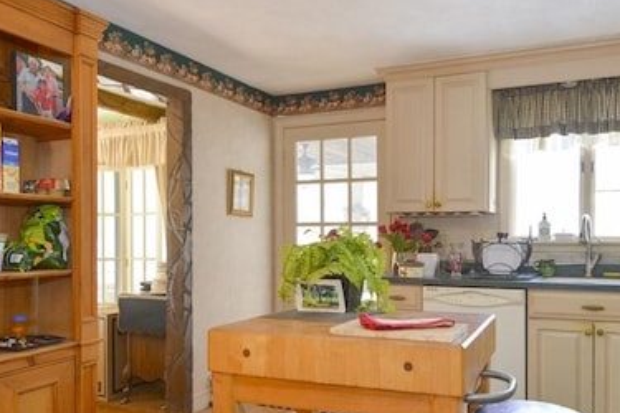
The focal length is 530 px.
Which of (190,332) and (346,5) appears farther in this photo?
(190,332)

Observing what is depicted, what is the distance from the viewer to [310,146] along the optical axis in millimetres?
4501

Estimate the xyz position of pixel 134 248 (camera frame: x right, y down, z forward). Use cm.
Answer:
(-158, 40, 494)

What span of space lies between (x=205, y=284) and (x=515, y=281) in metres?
2.08

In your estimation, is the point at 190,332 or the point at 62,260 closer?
the point at 62,260

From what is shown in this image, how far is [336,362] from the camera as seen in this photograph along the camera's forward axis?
1.38m

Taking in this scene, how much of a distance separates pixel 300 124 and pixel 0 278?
274 centimetres

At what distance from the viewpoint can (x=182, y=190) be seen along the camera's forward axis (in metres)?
3.61

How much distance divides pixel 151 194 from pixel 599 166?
367cm

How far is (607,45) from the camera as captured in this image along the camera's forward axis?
10.2 ft

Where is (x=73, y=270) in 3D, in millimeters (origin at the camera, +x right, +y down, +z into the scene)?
(-1070, 298, 2496)

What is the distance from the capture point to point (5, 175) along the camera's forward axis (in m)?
2.36

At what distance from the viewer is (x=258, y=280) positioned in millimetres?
4348

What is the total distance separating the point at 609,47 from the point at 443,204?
1378 millimetres

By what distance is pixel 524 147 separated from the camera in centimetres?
362

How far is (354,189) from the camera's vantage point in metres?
4.30

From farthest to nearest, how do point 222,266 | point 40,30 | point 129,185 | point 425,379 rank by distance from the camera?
point 129,185 → point 222,266 → point 40,30 → point 425,379

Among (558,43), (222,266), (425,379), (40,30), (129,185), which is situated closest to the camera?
(425,379)

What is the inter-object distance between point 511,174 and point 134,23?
2.58 metres

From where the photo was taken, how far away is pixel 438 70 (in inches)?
141

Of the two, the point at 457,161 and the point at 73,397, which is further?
the point at 457,161

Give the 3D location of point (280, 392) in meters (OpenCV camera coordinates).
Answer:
(-0.08, 0.54, 1.50)

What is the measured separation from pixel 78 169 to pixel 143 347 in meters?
2.22
